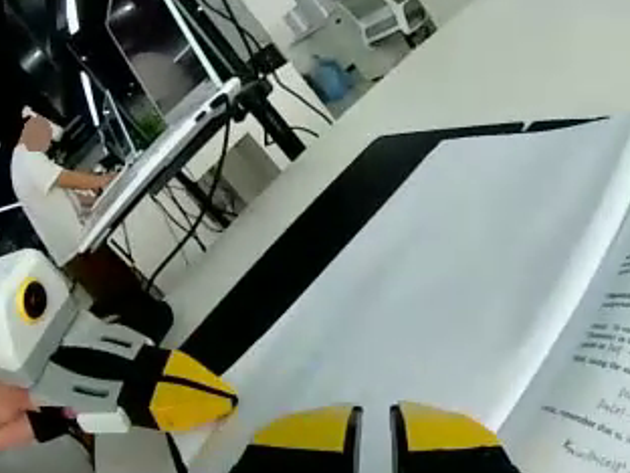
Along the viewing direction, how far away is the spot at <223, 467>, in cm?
19.9 cm.
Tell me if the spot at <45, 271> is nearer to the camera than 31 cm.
yes
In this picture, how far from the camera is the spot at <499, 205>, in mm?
Approximately 211 mm.
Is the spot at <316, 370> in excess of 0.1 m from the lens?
yes
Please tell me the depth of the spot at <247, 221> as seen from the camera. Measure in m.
0.497 m, roughly.
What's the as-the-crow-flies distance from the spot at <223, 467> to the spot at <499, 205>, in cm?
I get 20.4 cm.
